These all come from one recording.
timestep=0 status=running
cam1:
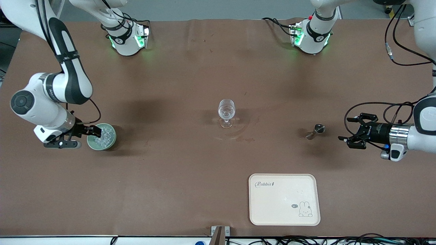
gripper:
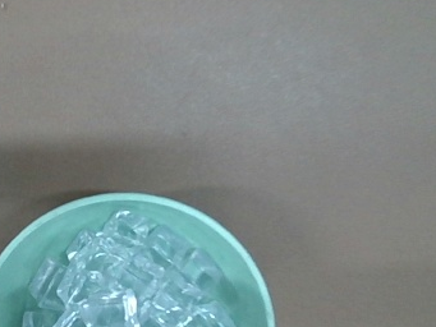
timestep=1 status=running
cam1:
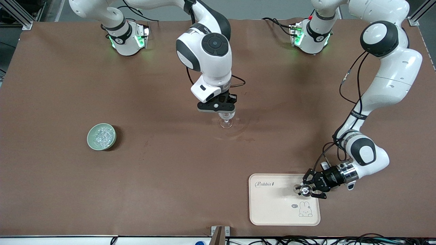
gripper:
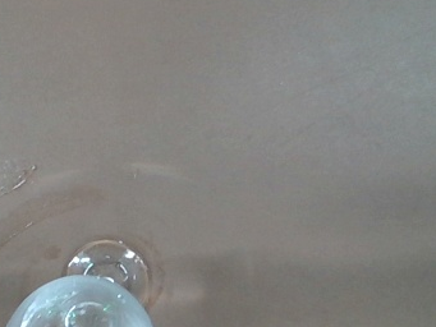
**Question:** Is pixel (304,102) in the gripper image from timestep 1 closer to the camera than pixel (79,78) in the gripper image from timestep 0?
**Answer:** no

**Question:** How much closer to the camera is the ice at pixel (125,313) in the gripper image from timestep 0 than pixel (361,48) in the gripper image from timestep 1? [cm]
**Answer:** 16.0 centimeters

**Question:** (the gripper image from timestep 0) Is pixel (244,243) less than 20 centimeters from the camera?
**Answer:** no

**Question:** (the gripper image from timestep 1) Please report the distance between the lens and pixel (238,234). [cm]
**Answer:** roughly 39.5 centimeters

